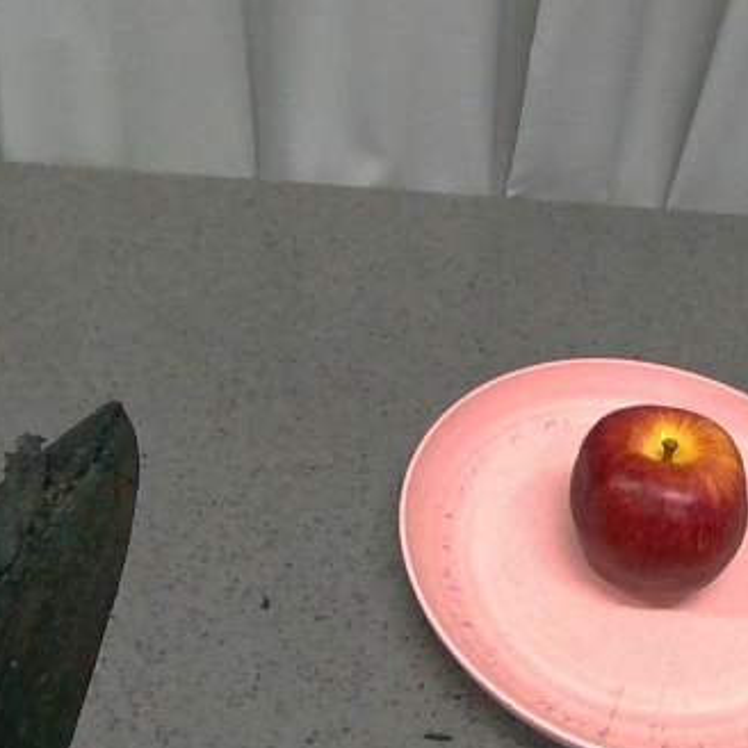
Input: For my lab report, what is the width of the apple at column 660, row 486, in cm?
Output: 7.2 cm.
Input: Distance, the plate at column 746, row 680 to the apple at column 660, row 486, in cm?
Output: 9.1 cm.
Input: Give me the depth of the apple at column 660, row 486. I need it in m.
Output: 0.374 m.
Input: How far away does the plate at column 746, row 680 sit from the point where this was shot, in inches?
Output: 14.9 in.
